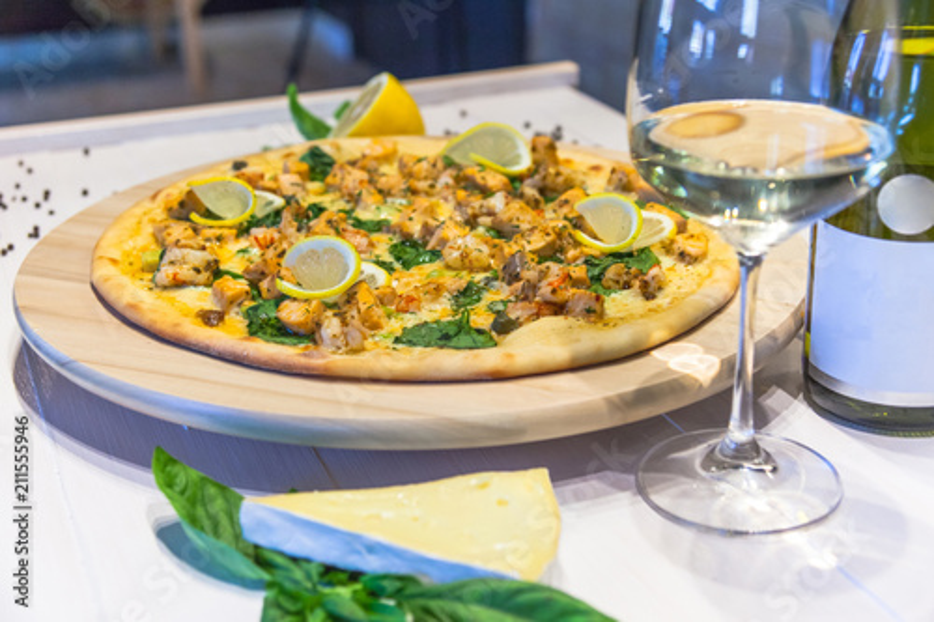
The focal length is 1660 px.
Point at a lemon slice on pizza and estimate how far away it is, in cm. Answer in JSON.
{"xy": [320, 268], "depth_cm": 80.1}
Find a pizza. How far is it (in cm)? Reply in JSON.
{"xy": [428, 260], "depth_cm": 85.1}
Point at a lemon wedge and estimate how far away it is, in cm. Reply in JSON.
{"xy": [382, 111], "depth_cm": 107.4}
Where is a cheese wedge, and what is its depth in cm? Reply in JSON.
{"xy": [419, 525], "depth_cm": 60.3}
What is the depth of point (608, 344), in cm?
70.6
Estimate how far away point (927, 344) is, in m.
0.670
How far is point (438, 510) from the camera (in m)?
0.610
